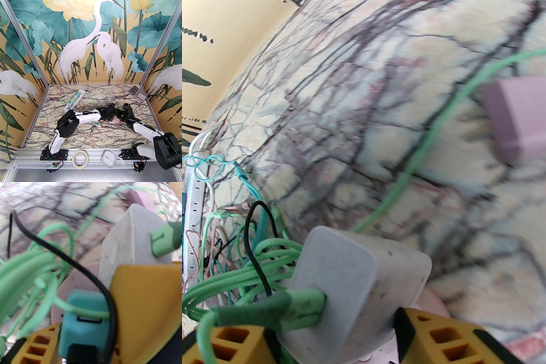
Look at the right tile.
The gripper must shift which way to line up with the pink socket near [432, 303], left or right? right
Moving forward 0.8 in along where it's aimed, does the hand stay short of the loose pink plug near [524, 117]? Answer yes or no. Yes
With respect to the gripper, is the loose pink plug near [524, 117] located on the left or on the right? right
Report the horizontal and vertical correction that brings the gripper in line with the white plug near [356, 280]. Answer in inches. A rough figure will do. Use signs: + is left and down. (0, -1)
